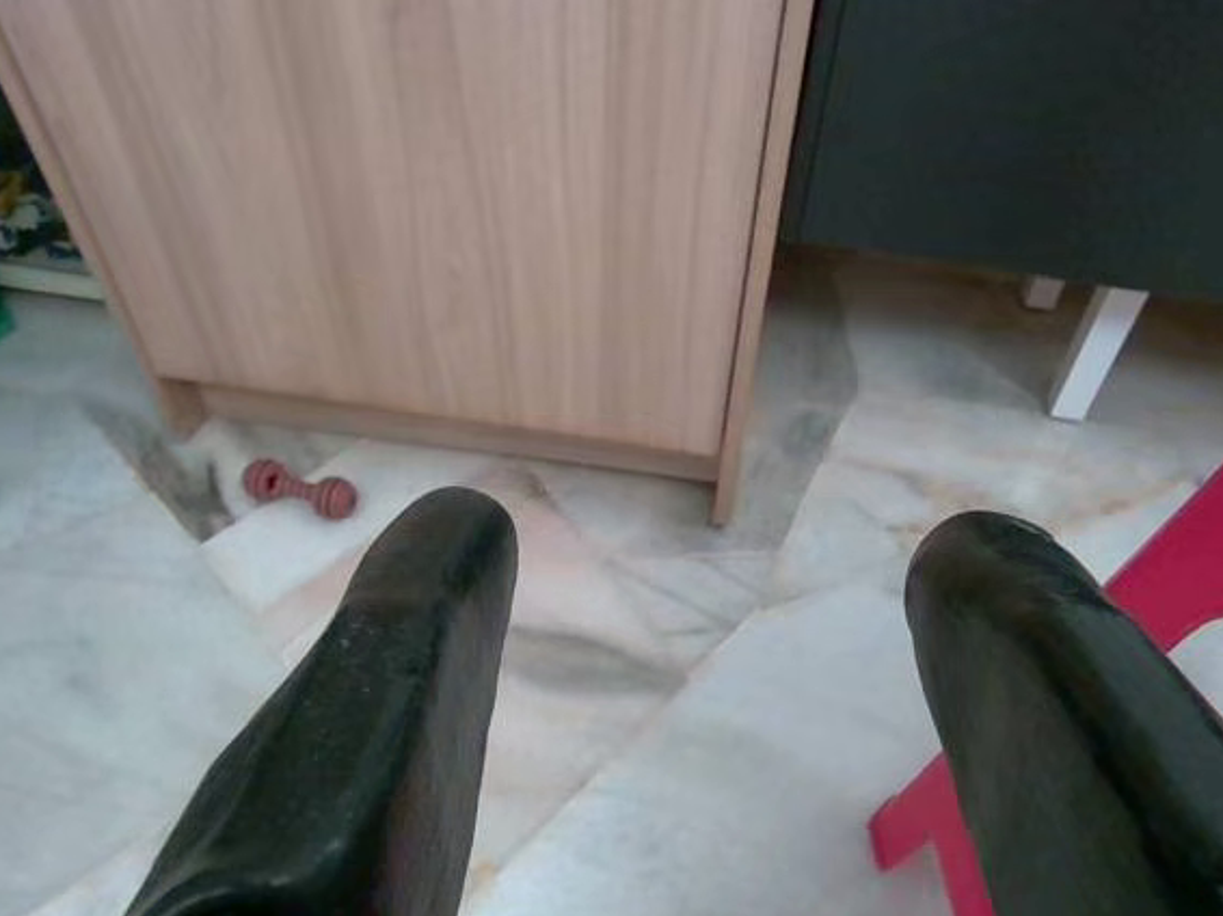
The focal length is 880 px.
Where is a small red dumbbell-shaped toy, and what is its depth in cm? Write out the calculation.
Position in the image: (301, 487)
Edge pixels: (245, 476), (358, 506)
Span in pixels = √((358 − 245)² + (506 − 476)²) = 117 px
Real span ≈ 11.0 cm
Distance from the camera = focal length × real span / span in pixels = 880 × 11.0 / 117 = 82.7 cm
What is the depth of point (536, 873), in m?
0.60
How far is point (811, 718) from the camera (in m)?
0.71
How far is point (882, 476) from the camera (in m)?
0.91
